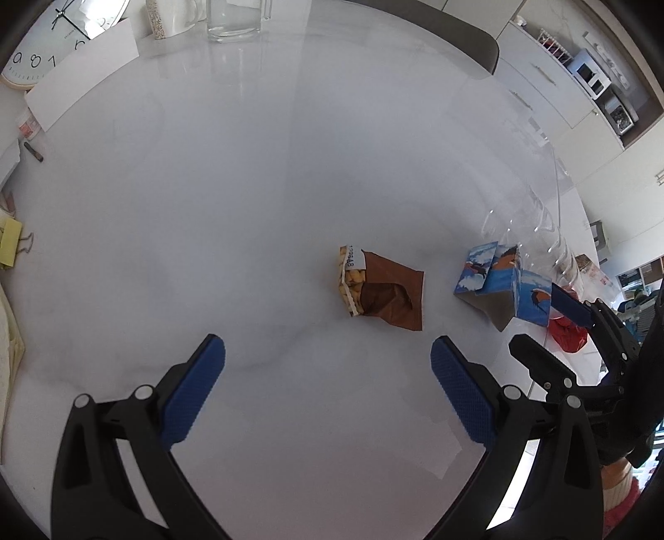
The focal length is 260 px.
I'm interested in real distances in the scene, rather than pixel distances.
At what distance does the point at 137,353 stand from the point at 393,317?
0.544ft

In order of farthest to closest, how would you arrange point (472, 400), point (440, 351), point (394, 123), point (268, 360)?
1. point (394, 123)
2. point (268, 360)
3. point (440, 351)
4. point (472, 400)

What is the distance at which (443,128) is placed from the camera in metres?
0.239

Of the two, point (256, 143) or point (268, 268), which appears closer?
point (268, 268)

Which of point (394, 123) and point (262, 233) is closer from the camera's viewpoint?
point (262, 233)

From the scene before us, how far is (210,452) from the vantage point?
118 mm

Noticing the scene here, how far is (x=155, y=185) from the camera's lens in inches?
6.20

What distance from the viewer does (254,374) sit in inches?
5.46

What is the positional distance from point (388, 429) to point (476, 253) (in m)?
0.150

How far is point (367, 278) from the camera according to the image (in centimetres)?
14.8

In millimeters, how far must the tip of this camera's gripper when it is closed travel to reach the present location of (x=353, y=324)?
33

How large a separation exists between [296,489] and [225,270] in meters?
0.152

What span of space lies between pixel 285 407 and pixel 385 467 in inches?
3.29

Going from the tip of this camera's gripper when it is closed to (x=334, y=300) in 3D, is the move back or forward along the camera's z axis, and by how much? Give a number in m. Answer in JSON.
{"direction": "forward", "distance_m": 0.030}

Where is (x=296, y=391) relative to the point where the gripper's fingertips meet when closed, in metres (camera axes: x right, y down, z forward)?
(-0.018, 0.037, 0.010)

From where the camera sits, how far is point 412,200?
7.71 inches

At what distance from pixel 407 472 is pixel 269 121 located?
0.989 feet

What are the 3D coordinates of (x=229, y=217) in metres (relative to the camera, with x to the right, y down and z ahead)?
(-0.066, -0.036, 0.162)

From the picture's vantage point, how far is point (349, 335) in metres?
0.156

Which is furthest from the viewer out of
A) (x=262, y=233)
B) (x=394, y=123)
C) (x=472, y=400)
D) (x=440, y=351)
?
(x=394, y=123)

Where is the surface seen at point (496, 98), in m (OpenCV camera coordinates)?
(0.329, -0.335, 0.328)

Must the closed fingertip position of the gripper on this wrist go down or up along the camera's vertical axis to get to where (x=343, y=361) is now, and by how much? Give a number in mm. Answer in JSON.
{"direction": "down", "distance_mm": 21}

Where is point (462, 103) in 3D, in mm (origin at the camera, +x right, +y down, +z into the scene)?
(199, -247, 276)

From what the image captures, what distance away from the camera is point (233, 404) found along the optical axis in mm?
131

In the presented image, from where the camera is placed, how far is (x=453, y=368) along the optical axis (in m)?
0.087

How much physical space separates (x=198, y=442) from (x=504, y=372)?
0.789 ft

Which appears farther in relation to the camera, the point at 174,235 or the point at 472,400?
the point at 174,235
